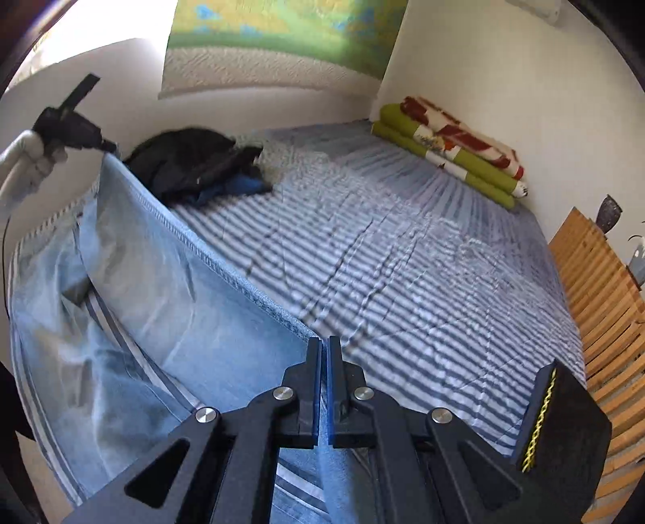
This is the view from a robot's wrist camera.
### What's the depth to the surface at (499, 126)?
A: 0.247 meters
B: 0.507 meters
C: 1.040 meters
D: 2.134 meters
C

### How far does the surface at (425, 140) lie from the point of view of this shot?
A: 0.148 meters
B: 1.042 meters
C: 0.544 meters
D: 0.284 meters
B

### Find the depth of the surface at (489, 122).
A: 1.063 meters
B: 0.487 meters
A

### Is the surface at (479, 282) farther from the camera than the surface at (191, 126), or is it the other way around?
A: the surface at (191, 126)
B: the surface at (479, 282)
A

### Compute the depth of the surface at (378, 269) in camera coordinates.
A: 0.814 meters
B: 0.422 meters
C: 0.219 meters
B

